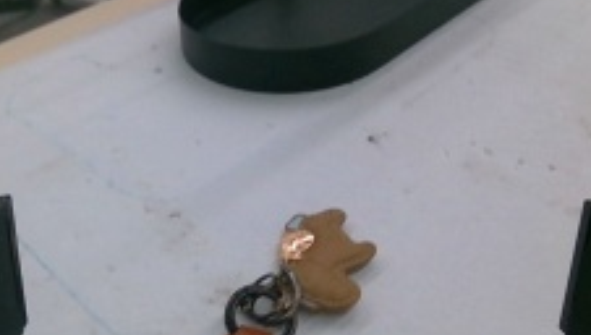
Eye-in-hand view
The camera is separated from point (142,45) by 401 mm.
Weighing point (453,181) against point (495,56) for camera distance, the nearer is point (453,181).
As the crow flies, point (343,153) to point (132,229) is 116 mm.
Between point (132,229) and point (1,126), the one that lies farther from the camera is point (1,126).
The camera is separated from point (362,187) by 280 mm.
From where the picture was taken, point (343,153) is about 301 mm away.
